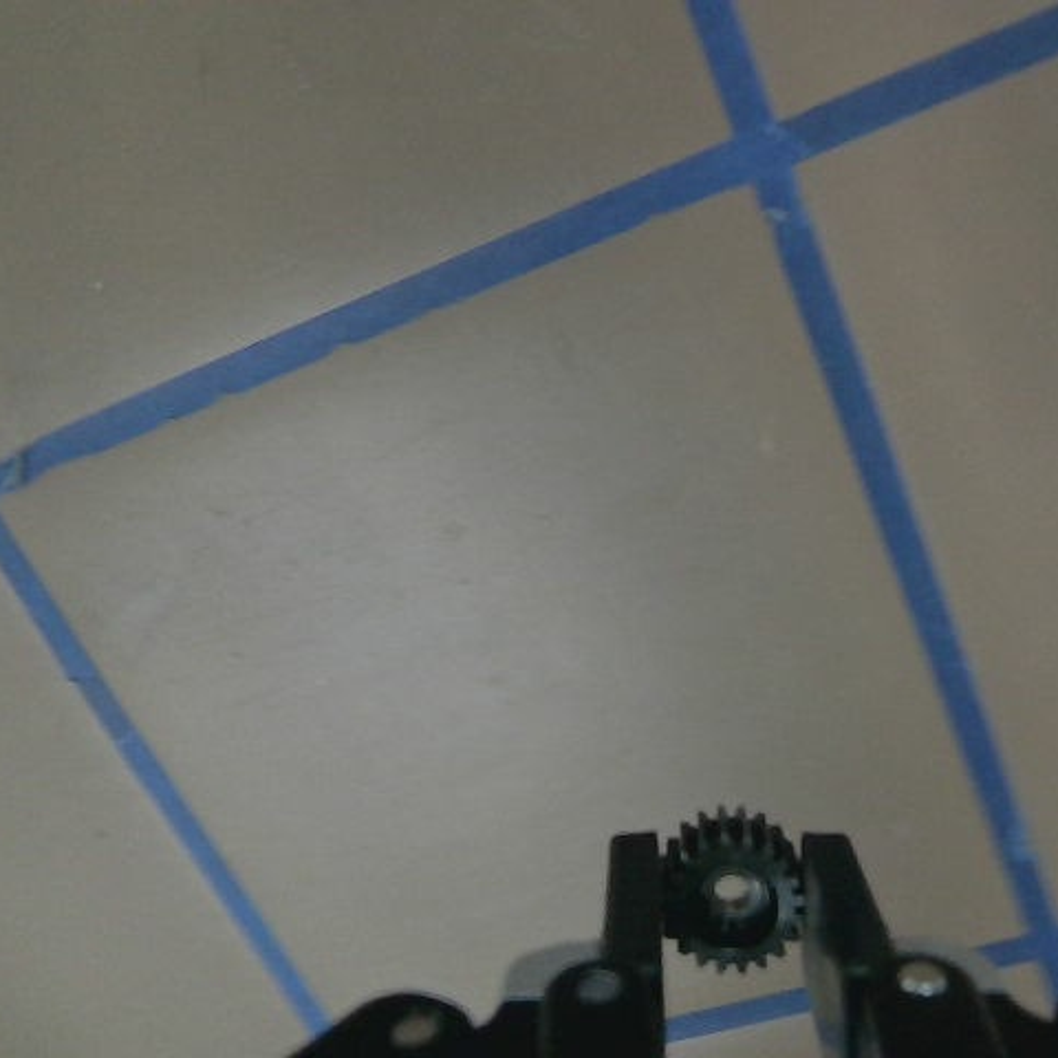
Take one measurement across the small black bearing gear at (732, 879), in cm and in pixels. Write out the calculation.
Actual size ≈ 2.2 cm
Endpoints: (732, 814), (732, 964)
Apparent size = 964 − 814 = 150 px
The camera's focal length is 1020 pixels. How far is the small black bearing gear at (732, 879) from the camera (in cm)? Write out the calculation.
Distance = focal length × actual size ÷ apparent size = 1020 × 2.2 ÷ 150 = 15.0 cm
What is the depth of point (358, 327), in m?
0.257
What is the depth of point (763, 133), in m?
0.230
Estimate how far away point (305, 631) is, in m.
0.291
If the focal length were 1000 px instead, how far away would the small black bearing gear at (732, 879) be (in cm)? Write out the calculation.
Distance = focal length × actual size ÷ apparent size = 1000 × 2.2 ÷ 150 = 14.7 cm
